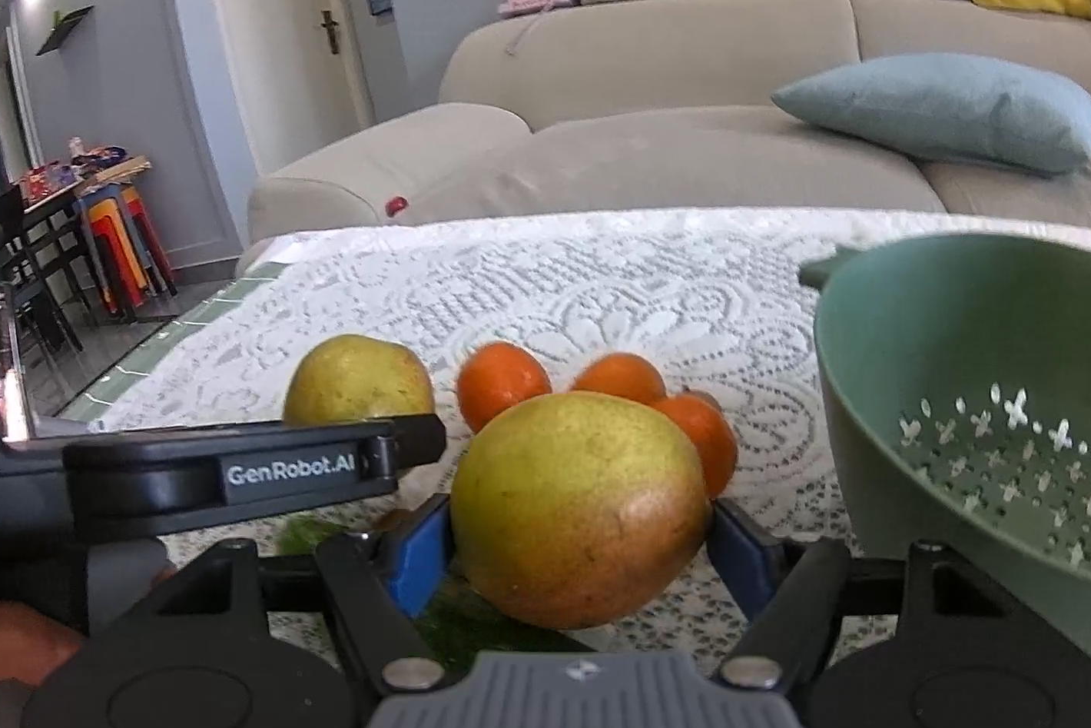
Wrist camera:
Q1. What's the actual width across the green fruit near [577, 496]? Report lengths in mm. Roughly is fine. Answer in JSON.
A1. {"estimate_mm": 57}

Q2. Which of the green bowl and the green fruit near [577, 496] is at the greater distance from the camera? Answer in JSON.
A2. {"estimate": "green bowl"}

